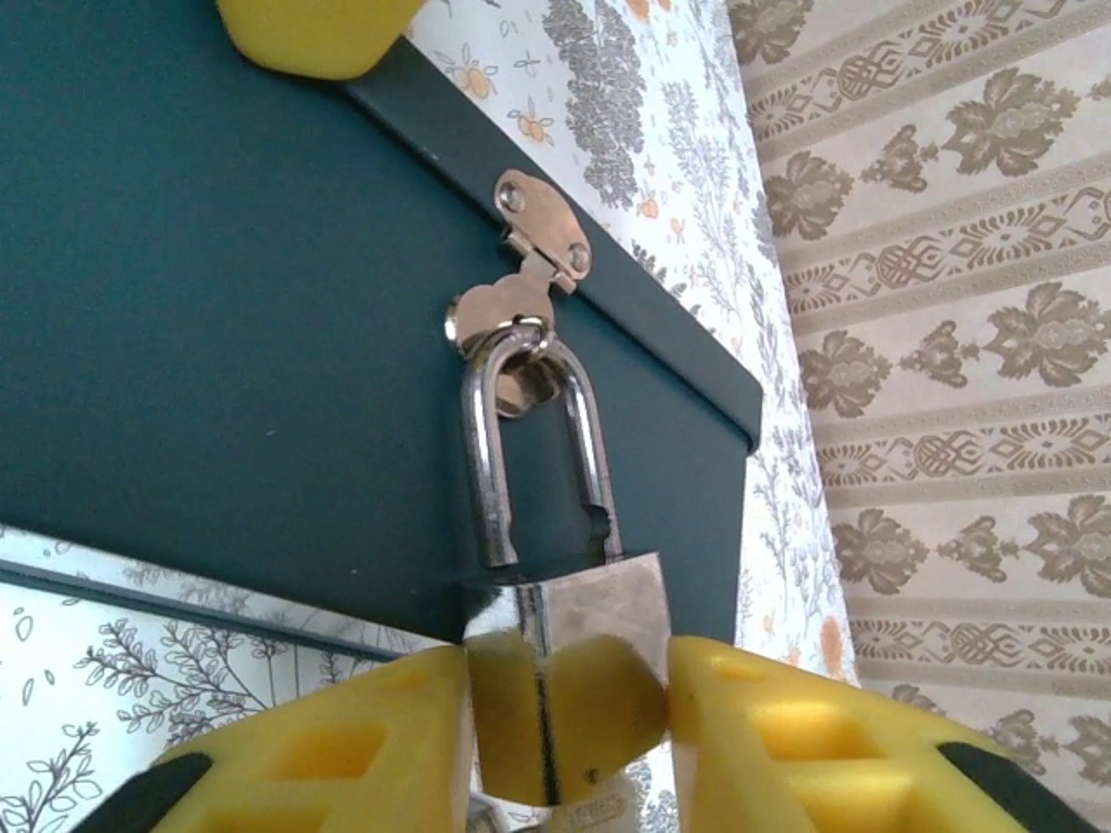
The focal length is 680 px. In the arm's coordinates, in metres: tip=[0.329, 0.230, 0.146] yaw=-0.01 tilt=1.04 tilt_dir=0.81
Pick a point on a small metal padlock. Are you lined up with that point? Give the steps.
Small metal padlock: at (582, 599)
Where the gripper would land if lowered straight down: (569, 674)
Error right in the image ≈ -0.010 m
Error up in the image ≈ 0.010 m
Image right, in the arm's axes = (cos(yaw), sin(yaw)) = (cos(-0.01), sin(-0.01)) = (1.000, -0.010)
Image up, in the arm's axes = (-sin(yaw), cos(yaw)) = (0.010, 1.000)
Move = error right × image right + error up × image up = -0.010 × (1.000, -0.010) + 0.010 × (0.010, 1.000) = (-0.010, 0.010) m
Goal = tip + move = (0.329, 0.230) + (-0.010, 0.010) = (0.319, 0.240) m
Length of the move = √((-0.010)² + 0.010²) = 0.014 m
Lined up (within 0.02 m)? 0.014 < 0.02, so yes
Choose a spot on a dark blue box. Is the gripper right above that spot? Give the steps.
Dark blue box: at (209, 313)
Where the gripper would land if lowered straight down: (569, 674)
Error right in the image ≈ -0.049 m
Error up in the image ≈ 0.041 m
Image right, in the arm's axes = (cos(yaw), sin(yaw)) = (cos(-0.01), sin(-0.01)) = (1.000, -0.010)
Image up, in the arm's axes = (-sin(yaw), cos(yaw)) = (0.010, 1.000)
Move = error right × image right + error up × image up = -0.049 × (1.000, -0.010) + 0.041 × (0.010, 1.000) = (-0.049, 0.041) m
Goal = tip + move = (0.329, 0.230) + (-0.049, 0.041) = (0.280, 0.271) m
Length of the move = √((-0.049)² + 0.041²) = 0.064 m
Lined up (within 0.02 m)? 0.064 ≥ 0.02, so no
